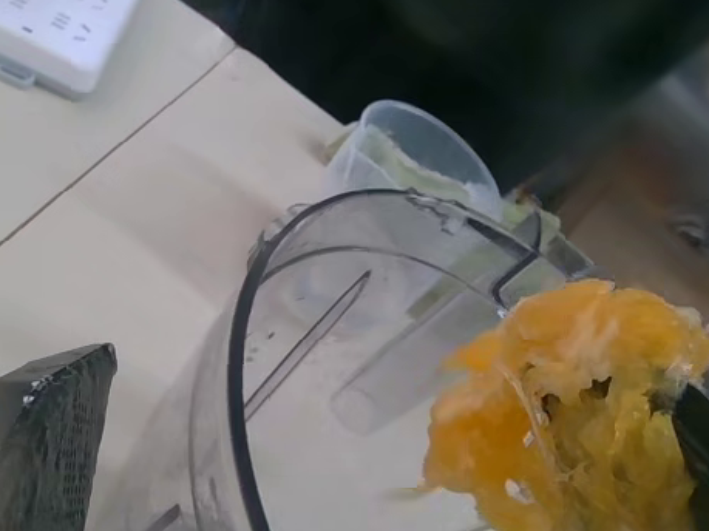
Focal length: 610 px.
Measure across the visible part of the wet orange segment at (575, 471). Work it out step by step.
Actual span: about 4.3 cm
Opposite edges: (427, 441), (692, 496)
Apparent span = sqrt((692 - 427)^2 + (496 - 441)^2) = 271 px
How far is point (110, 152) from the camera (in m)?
0.36
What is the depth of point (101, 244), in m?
0.32
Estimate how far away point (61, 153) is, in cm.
33.6
